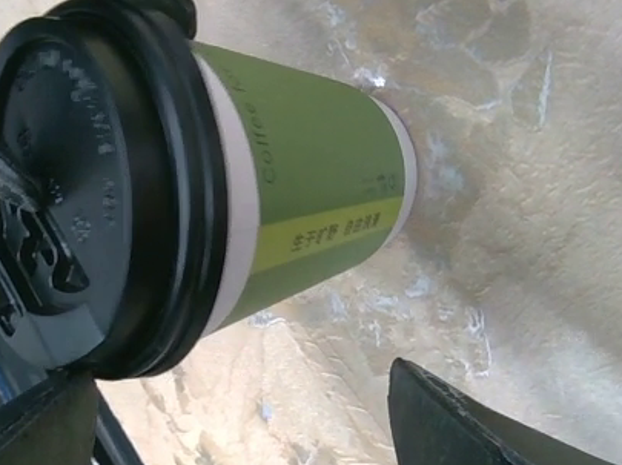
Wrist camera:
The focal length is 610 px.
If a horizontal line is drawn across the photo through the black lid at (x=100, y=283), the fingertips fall below it.
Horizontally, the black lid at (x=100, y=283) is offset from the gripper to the left.
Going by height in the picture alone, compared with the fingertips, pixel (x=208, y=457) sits lower.
